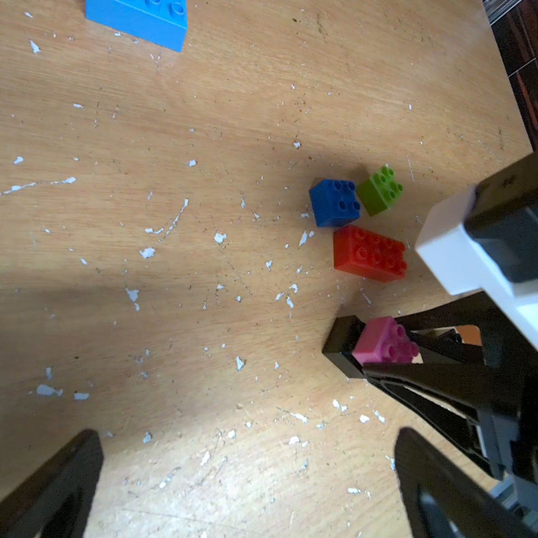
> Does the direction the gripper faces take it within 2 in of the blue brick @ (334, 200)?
no
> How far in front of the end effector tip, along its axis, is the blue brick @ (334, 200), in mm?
about 178 mm
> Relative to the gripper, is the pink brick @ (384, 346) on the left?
no
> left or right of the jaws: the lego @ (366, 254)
right
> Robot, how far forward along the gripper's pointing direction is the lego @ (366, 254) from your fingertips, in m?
about 0.159 m
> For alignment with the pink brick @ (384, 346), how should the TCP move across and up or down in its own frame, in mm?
right: 90 mm / down: 36 mm
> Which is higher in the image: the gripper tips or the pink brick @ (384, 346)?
the pink brick @ (384, 346)
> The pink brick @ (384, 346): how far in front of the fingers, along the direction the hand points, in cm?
about 8.6 cm
